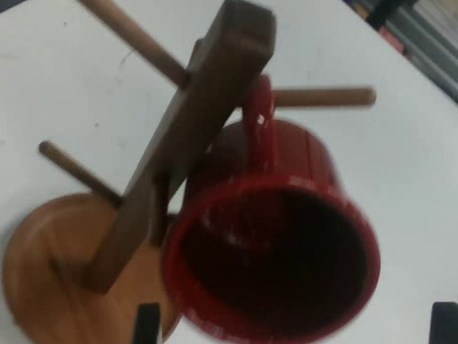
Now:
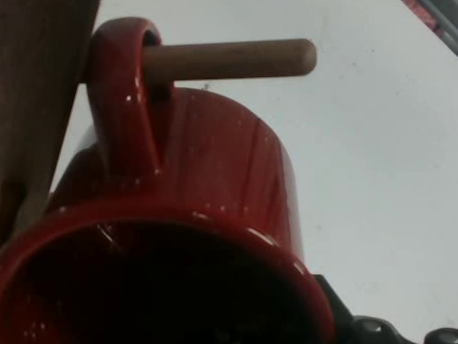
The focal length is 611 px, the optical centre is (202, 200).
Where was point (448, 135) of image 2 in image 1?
[425, 143]
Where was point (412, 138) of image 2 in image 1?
[397, 146]
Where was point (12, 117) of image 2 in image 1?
[187, 129]
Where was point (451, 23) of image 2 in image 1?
[417, 48]
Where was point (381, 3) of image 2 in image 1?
[364, 37]
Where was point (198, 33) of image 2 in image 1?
hidden
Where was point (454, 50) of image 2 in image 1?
[423, 72]
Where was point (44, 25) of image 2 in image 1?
[231, 77]
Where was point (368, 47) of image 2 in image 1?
[356, 73]
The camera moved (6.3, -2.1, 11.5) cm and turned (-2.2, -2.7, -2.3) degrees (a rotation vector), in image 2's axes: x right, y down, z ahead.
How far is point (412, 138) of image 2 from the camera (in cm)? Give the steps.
Same point in image 1: (397, 146)
Lens distortion: small
Corrected for the turn = (397, 146) rotated by (2.2, 2.7, 2.3) degrees = (433, 130)
Parallax in x = 433 - 412 = 21 px
Pixels from centre = 433 - 202 = 231 px
Depth = (focal length × move right - pixels from centre × move ahead) / parallax = (611 × 6.3 - 231 × 11.5) / 21 = (3849.3 - 2656.5) / 21 = 1192.8 / 21 = 56.8 cm
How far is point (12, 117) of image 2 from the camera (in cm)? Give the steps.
Same point in image 1: (187, 129)
Lens distortion: small
Corrected for the turn = (187, 129) rotated by (2.2, 2.7, 2.3) degrees = (219, 105)
Parallax in x = 219 - 12 = 207 px
Pixels from centre = 219 - 202 = 17 px
Depth = (focal length × move right - pixels from centre × move ahead) / parallax = (611 × 6.3 - 17 × 11.5) / 207 = (3849.3 - 195.5) / 207 = 3653.8 / 207 = 17.7 cm
